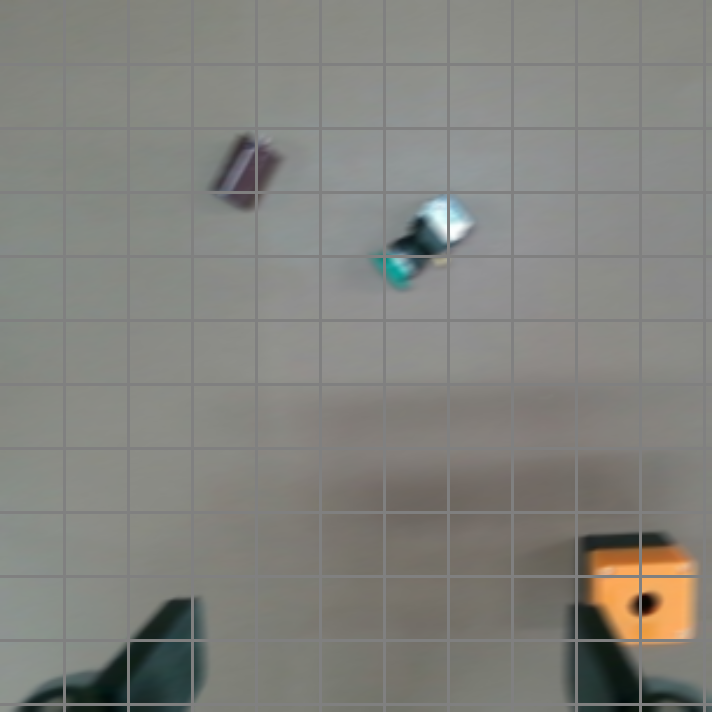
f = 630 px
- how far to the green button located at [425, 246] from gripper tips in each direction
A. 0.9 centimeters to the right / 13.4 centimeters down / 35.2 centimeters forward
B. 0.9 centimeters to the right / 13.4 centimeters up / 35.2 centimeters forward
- B.
